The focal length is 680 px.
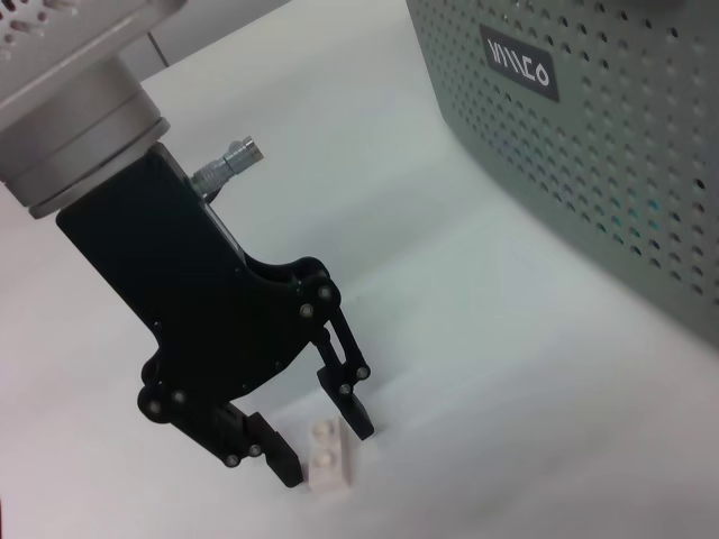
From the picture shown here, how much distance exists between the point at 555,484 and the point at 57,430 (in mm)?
270

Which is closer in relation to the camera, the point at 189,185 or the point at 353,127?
the point at 189,185

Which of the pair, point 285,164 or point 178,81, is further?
point 178,81

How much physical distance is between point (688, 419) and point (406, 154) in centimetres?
25.3

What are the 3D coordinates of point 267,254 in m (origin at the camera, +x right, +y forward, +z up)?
(-0.062, 0.429, 0.012)

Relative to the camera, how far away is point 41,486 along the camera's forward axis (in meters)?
0.355

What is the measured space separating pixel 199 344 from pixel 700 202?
0.568 ft

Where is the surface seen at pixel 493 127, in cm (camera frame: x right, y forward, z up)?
(6.6, 35.3, 7.5)

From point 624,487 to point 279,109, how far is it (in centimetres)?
41.0

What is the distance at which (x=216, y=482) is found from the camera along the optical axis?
0.318 meters

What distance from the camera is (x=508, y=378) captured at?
304 mm

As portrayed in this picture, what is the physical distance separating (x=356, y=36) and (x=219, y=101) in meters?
0.135

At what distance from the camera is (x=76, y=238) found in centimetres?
20.8

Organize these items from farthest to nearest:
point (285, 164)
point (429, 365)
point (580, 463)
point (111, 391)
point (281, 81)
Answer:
point (281, 81) > point (285, 164) > point (111, 391) > point (429, 365) > point (580, 463)

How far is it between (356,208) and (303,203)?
1.68 inches

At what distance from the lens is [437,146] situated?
448mm

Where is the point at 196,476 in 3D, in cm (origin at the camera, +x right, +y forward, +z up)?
(-8.1, 32.4, -9.7)

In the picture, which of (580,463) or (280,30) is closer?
(580,463)

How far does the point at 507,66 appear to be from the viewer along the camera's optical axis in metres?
0.298

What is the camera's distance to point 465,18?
314 mm

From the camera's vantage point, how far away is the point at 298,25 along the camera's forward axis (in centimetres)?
67.6

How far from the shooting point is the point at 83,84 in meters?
0.194

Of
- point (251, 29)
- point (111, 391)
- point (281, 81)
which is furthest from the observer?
point (251, 29)
